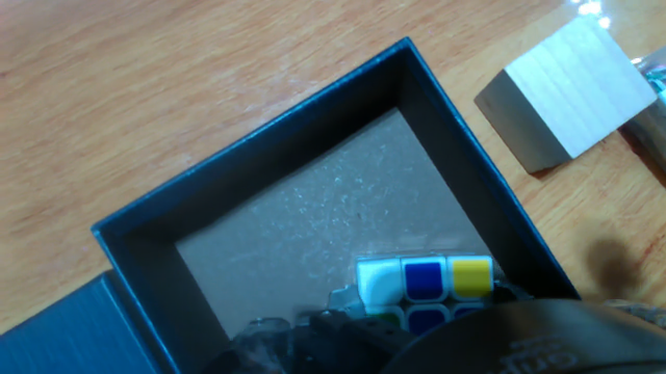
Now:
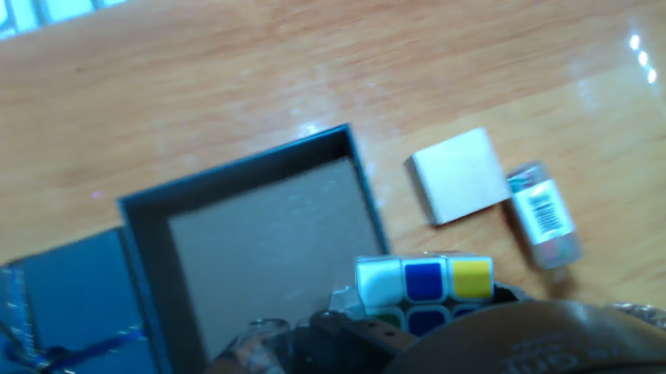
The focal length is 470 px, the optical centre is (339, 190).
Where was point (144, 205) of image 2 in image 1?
[131, 230]
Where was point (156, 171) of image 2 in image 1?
[141, 188]
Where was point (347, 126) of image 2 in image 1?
[408, 40]
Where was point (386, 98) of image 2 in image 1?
[427, 18]
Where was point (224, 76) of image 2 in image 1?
[202, 39]
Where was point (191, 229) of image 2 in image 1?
[209, 252]
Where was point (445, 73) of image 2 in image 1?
out of view
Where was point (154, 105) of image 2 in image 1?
[117, 100]
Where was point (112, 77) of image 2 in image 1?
[53, 75]
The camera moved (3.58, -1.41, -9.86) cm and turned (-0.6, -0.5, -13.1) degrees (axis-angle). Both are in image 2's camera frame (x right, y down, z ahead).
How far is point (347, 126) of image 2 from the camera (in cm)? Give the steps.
Match in image 1: (408, 40)
Lens distortion: small
Corrected for the turn = (408, 40) rotated by (0.6, 0.5, 13.1) degrees = (445, 54)
Disparity in x = 445 - 347 = 98 px
Pixels from centre = 445 - 339 = 106 px
Depth = (focal length · move right - pixels from centre · move ahead) / disparity = (470 · 3.58 - 106 · (-9.86)) / 98 = (1682.6 - (-1045.16)) / 98 = 2727.76 / 98 = 27.8 cm
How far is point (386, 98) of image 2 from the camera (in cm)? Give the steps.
Match in image 1: (427, 18)
Lens distortion: small
Corrected for the turn = (427, 18) rotated by (0.6, 0.5, 13.1) degrees = (469, 37)
Disparity in x = 469 - 386 = 83 px
Pixels from centre = 469 - 339 = 130 px
Depth = (focal length · move right - pixels from centre · move ahead) / disparity = (470 · 3.58 - 130 · (-9.86)) / 83 = (1682.6 - (-1281.8)) / 83 = 2964.4 / 83 = 35.7 cm
